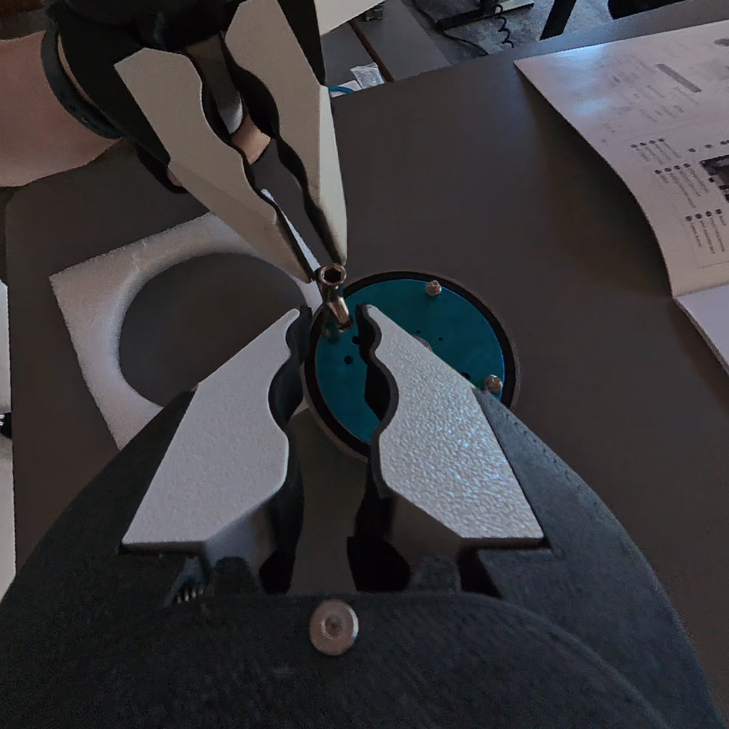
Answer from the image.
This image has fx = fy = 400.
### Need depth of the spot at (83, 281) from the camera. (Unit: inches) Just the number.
8

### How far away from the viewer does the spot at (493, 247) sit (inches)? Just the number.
9

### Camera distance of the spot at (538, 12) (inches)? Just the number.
89

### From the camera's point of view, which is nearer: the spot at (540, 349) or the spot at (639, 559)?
spot at (639, 559)

